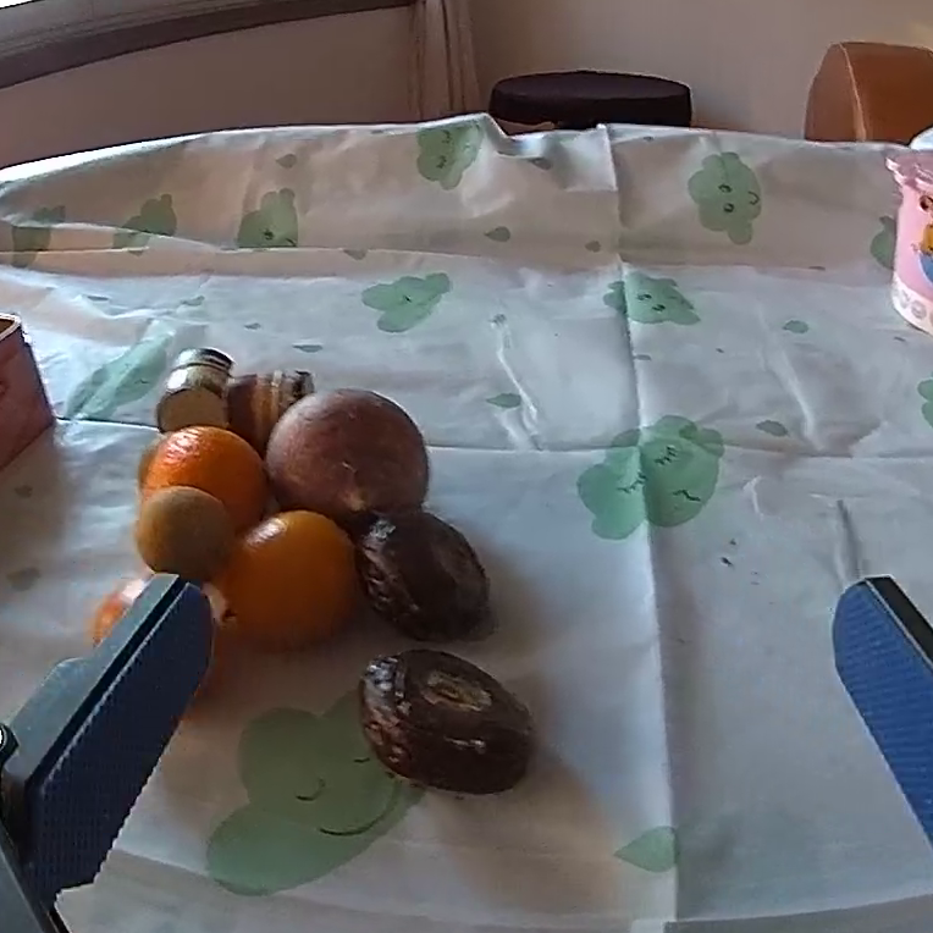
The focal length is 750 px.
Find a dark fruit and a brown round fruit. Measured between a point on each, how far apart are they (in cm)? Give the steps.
Dark fruit: at (421, 573), depth ≈ 18.3 cm
Brown round fruit: at (441, 722), depth ≈ 14.4 cm
Gap in the image plane ≈ 2.4 cm
Depth gap = 18.3 - 14.4 = 3.9 cm
Total distance = sqrt(gap in the image plane^2 + depth gap^2) = sqrt(2.4^2 + 3.9^2) = 4.6 cm
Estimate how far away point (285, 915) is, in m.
0.120
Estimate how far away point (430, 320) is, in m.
0.363
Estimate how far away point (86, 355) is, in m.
0.335
